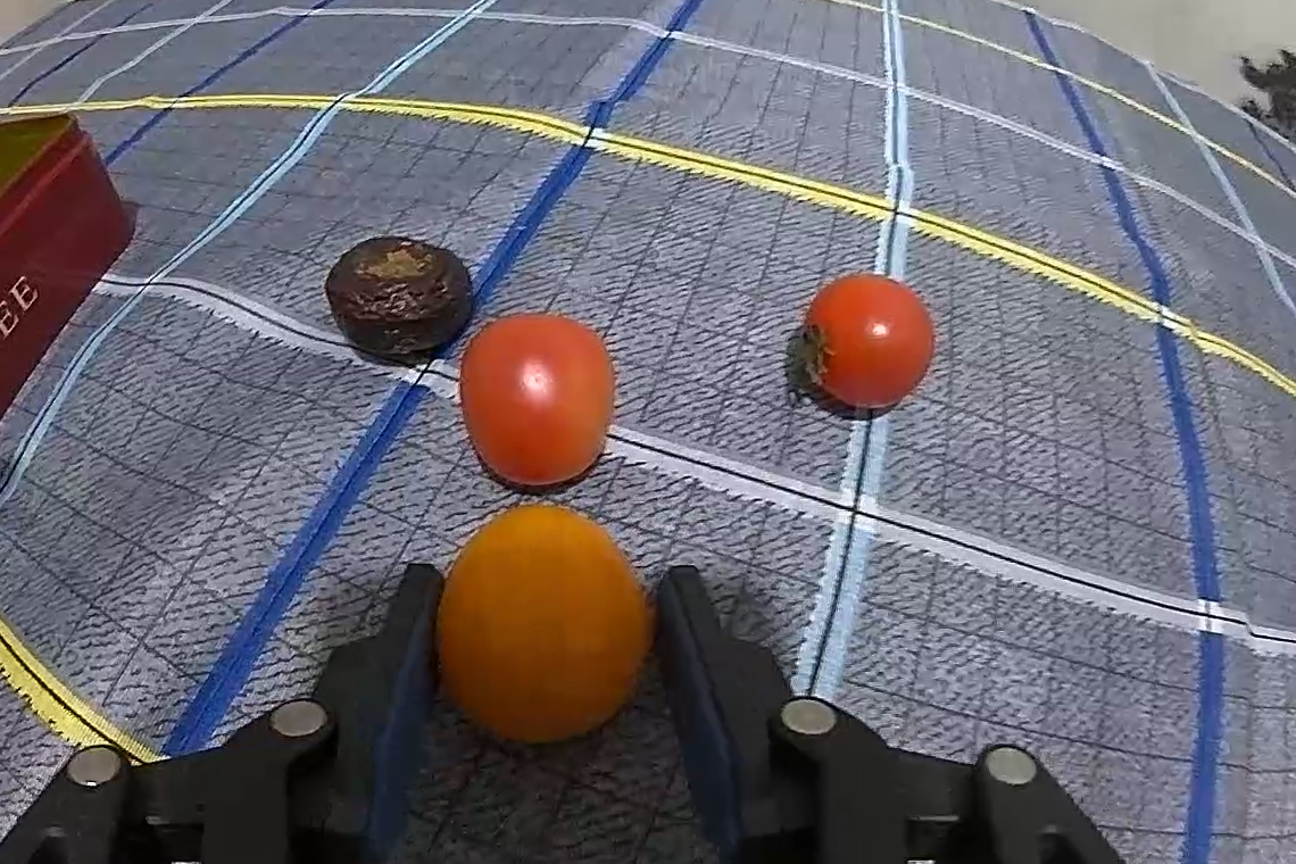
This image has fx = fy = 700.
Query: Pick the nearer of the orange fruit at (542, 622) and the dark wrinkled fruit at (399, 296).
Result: The orange fruit.
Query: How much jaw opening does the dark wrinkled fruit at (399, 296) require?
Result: About 3.6 cm.
